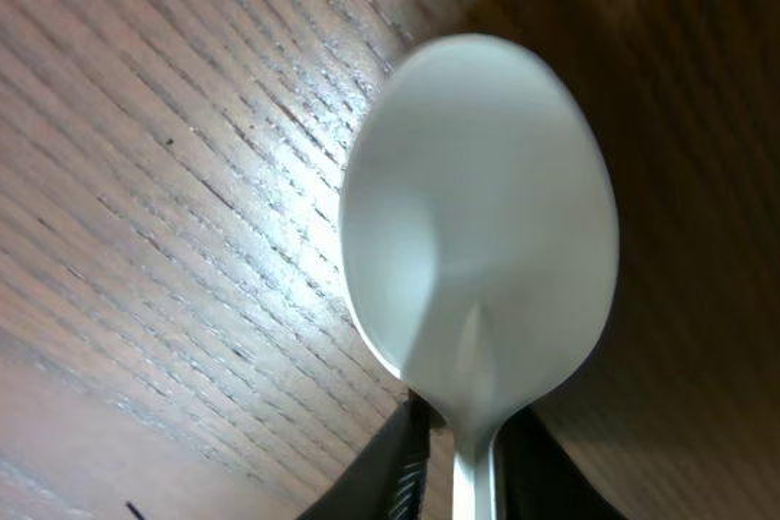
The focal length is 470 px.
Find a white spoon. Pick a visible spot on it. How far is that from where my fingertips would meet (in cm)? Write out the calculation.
Where the fingertips would meet: at (452, 426), depth ≈ 9.5 cm
White spoon: at (480, 215), depth ≈ 6.5 cm
Forward = object depth − fingertip depth = 6.5 − 9.5 = -3.0 cm
Right of the fingertips ≈ 0.4 cm
Down from the fingertips ≈ -4.0 cm
Distance = √(forward² + right² + down²) = √((-3.0)² + 0.4² + (-4.0)²) = 5.0 cm
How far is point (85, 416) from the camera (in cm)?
10.9
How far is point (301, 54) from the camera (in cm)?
6.1
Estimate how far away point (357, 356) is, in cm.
9.0
